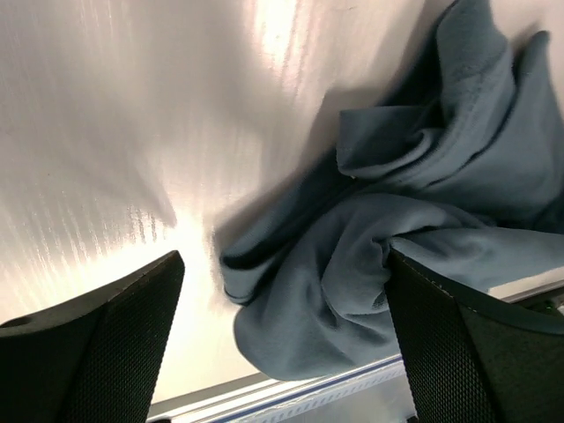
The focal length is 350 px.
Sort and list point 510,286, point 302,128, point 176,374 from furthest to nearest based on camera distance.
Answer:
point 510,286, point 176,374, point 302,128

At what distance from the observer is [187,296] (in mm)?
183

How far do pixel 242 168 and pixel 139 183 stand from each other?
0.040 meters

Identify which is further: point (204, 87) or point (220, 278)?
point (220, 278)

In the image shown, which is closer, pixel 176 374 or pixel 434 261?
pixel 434 261

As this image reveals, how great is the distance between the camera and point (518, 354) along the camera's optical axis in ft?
0.201

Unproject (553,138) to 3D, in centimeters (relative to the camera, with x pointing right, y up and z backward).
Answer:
(14.5, 4.1, -17.9)

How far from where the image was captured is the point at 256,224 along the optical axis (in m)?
0.162

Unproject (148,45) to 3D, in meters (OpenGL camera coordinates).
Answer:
(-0.039, 0.050, -0.099)

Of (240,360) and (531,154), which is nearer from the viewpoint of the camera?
(531,154)

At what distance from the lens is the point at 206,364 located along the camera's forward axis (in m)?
0.245

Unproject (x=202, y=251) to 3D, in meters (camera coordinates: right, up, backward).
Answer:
(-0.039, -0.018, -0.165)

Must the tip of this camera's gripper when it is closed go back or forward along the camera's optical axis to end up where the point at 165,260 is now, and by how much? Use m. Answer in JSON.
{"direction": "back", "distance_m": 0.022}

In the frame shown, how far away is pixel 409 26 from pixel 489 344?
4.44 inches

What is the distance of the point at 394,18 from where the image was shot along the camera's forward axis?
122 mm

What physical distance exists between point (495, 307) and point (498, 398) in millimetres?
22

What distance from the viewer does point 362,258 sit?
136mm

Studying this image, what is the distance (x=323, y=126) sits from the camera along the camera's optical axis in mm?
142

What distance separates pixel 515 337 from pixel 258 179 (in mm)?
108

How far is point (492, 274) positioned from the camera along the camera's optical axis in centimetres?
17.4

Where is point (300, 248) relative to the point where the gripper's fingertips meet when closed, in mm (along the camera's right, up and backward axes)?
(10, 2, -9)

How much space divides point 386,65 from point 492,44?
3.7 centimetres

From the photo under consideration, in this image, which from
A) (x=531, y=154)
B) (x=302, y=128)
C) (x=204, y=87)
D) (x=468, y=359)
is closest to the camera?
(x=468, y=359)

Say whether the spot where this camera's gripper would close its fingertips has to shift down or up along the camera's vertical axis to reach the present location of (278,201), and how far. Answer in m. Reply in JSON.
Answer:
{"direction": "up", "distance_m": 0.024}

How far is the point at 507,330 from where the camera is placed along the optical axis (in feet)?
0.212

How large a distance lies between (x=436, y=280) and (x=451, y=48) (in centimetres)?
8.6

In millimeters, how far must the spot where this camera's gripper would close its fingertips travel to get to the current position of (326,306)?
35
